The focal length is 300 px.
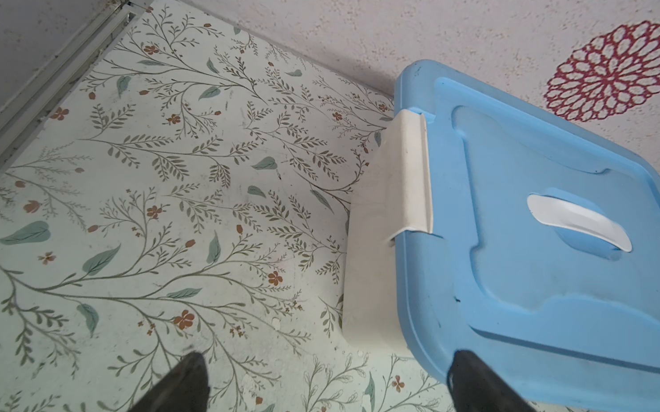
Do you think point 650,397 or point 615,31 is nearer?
point 650,397

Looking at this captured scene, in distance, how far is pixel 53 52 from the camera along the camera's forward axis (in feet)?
1.265

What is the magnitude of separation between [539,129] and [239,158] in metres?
0.327

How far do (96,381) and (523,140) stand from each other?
40.7 cm

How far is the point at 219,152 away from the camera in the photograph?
1.186 ft

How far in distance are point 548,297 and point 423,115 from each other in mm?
144

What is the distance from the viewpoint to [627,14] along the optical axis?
39.2 centimetres

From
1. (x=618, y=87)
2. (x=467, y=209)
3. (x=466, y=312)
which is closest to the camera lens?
(x=466, y=312)

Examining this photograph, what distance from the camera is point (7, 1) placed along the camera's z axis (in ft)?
1.026

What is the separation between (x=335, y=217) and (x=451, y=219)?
19.8 centimetres

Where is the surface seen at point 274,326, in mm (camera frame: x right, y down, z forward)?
(-56, 112, 302)

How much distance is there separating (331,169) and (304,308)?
17.4cm

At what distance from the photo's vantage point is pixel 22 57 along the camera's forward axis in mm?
348

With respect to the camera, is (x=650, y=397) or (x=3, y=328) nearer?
(x=650, y=397)

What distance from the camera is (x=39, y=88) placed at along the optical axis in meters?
0.352

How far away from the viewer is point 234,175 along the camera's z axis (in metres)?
0.355

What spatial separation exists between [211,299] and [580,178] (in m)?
0.365

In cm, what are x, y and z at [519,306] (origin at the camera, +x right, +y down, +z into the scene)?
(11.7, 5.8, 18.4)

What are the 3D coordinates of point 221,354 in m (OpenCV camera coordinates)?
(-0.098, 0.127, 0.277)

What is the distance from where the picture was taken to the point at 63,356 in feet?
0.789

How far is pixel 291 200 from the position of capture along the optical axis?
0.367 m

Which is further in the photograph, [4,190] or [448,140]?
[4,190]

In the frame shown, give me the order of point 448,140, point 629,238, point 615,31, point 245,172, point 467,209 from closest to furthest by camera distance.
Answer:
point 467,209 < point 448,140 < point 629,238 < point 245,172 < point 615,31
